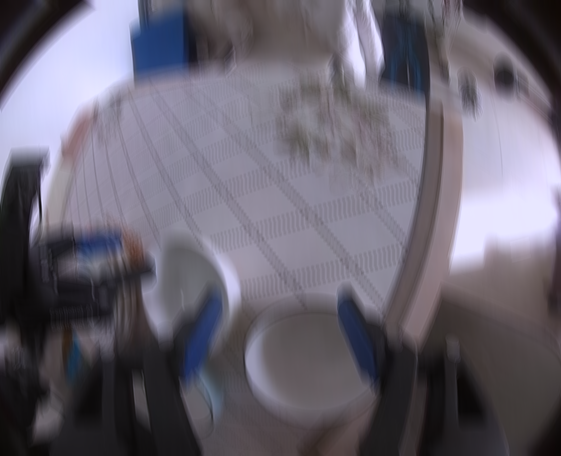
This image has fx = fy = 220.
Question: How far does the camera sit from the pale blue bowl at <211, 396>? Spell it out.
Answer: one hundred seventy-five millimetres

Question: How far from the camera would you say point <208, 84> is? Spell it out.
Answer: two hundred eighty-two millimetres

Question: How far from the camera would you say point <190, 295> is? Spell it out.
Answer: two hundred twenty-four millimetres

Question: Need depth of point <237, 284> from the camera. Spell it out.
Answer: two hundred nine millimetres

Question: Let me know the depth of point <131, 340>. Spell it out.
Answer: two hundred seventy-eight millimetres

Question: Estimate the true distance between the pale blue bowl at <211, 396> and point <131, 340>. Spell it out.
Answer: two hundred eleven millimetres

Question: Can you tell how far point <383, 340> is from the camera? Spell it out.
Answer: seventy-two millimetres

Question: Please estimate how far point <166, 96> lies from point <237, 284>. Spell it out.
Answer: three hundred seventy-nine millimetres

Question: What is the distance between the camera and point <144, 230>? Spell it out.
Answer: two hundred eighty-four millimetres

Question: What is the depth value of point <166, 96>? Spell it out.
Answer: three hundred eleven millimetres

